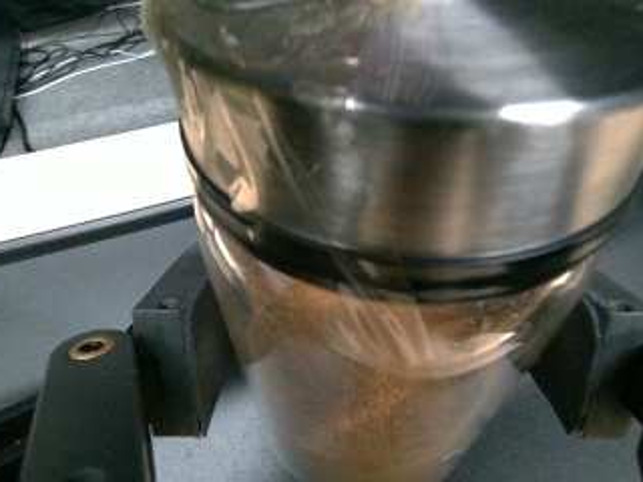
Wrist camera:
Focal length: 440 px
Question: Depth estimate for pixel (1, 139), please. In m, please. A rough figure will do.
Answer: around 1.5 metres

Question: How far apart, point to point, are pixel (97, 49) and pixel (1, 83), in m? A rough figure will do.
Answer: around 0.6 metres

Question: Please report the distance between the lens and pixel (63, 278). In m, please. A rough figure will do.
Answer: around 0.2 metres

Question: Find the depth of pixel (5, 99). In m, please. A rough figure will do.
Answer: around 1.5 metres

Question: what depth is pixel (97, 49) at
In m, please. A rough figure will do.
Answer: around 2.0 metres

